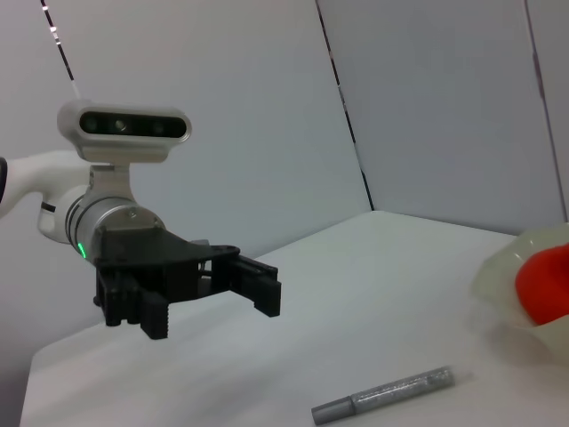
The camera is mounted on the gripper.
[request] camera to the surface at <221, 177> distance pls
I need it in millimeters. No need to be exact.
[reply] 868 mm.
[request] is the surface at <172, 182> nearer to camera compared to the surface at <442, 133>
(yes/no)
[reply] No.
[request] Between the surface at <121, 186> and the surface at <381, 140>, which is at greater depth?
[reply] The surface at <381, 140>.
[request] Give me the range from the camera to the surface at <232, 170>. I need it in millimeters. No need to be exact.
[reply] 873 mm.
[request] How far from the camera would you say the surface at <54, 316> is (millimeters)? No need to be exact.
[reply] 801 mm.
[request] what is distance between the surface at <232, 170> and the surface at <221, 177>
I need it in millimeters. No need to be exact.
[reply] 21 mm.
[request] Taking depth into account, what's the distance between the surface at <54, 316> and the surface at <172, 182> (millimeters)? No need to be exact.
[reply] 261 mm.
